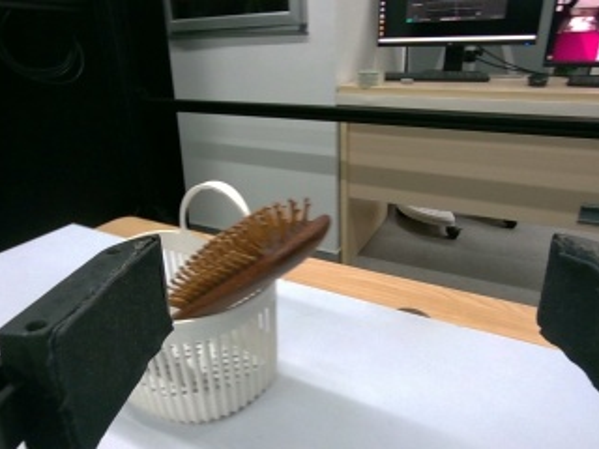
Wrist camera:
Figure out the depth difference between the wooden desk @ <519, 169> and the closer surface at <336, 270>
(in cm) Use a full sentence.
Relative to the camera, the wooden desk @ <519, 169> is deeper than the surface at <336, 270> by 71 cm.

Which one is more in the foreground, the surface at <173, 25> or the surface at <29, 81>? Use a full sentence.
Out of the surface at <173, 25> and the surface at <29, 81>, closest to the camera is the surface at <29, 81>.

